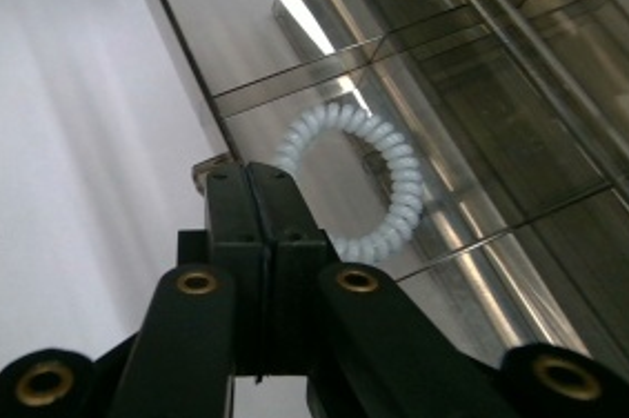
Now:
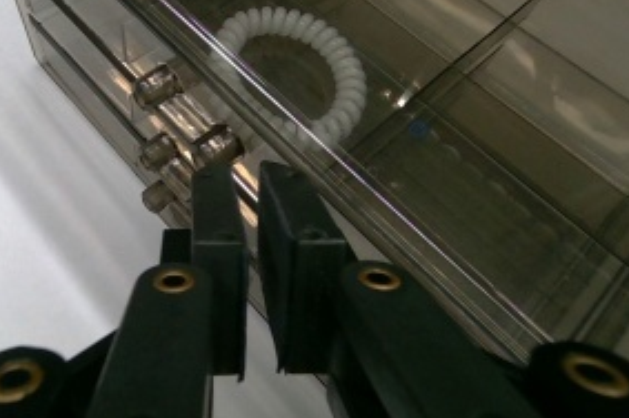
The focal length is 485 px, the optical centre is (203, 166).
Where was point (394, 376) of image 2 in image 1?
on the gripper
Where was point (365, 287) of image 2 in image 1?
on the gripper
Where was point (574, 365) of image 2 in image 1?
on the gripper
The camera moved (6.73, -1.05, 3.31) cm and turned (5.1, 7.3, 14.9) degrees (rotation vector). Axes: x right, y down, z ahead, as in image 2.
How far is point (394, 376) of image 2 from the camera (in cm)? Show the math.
In image 1: it moves with the camera, so can't triangulate
Depth by eye ≈ 5.3 cm
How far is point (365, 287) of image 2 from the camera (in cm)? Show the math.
In image 1: it moves with the camera, so can't triangulate
Depth by eye ≈ 6.7 cm
